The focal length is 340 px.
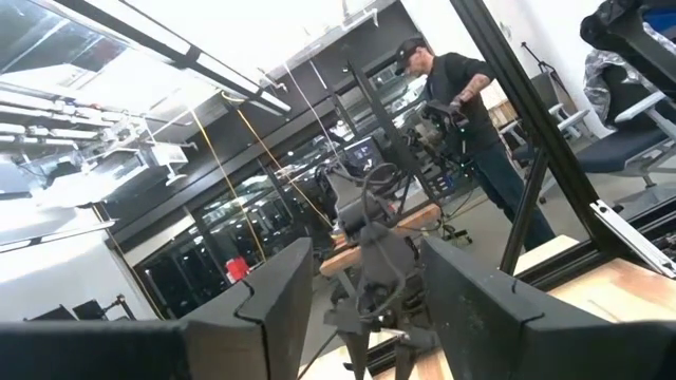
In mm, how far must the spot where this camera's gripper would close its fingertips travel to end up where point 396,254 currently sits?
333

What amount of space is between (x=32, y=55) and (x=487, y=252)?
3338mm

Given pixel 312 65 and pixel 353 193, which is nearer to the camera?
pixel 353 193

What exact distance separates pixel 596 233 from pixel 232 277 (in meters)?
4.210

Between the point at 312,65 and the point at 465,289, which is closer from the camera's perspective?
the point at 465,289

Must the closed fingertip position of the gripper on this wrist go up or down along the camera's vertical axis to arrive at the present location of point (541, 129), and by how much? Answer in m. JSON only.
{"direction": "up", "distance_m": 0.132}

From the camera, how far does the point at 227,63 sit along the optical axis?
256.4 centimetres

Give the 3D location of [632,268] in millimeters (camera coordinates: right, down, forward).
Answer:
(480, 124, 557)

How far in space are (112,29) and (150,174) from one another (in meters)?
3.156

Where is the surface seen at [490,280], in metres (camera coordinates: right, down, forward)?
(0.033, 0.019, 0.074)

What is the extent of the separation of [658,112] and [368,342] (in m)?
2.263

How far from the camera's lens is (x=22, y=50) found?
5.584 ft

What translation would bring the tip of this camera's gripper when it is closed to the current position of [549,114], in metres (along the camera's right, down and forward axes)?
(0.357, -0.158, 0.486)

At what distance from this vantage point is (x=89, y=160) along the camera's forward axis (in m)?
3.592

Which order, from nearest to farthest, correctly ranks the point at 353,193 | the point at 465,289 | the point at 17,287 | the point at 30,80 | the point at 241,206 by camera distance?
the point at 465,289, the point at 353,193, the point at 30,80, the point at 17,287, the point at 241,206

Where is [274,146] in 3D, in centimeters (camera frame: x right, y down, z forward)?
(-91.5, -65.5, 474.6)

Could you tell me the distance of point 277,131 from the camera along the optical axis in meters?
4.753

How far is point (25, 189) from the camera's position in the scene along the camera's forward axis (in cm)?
306.7

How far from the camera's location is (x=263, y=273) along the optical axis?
3.06 inches

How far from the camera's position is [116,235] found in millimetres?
4636

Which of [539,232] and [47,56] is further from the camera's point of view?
[539,232]

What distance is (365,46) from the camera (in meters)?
4.790

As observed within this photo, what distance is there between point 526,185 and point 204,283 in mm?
4748

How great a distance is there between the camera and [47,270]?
369.3 centimetres

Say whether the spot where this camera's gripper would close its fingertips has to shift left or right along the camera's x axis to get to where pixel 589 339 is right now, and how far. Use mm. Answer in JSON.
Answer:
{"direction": "right", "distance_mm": 23}

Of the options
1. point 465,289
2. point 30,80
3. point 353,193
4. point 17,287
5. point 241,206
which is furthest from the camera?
point 241,206
